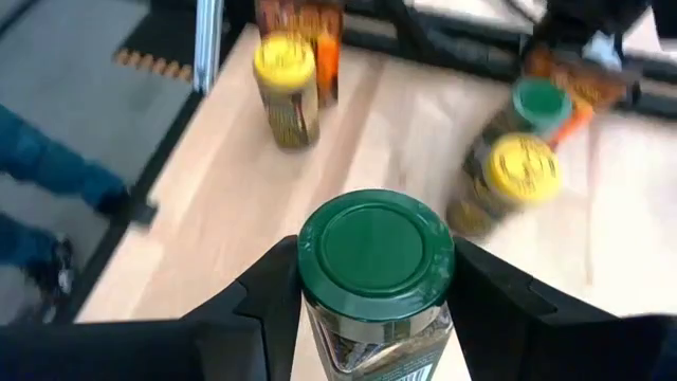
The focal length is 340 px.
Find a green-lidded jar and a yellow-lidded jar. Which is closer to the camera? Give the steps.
Green-lidded jar: pixel (374, 239), depth ≈ 9.6 cm
Yellow-lidded jar: pixel (286, 57), depth ≈ 26.8 cm
Comparison: 9.6 < 26.8
Closer: green-lidded jar
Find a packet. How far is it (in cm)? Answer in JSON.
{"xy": [309, 17], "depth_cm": 29.3}
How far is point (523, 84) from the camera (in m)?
0.259
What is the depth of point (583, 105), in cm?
28.7
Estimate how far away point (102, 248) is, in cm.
31.4
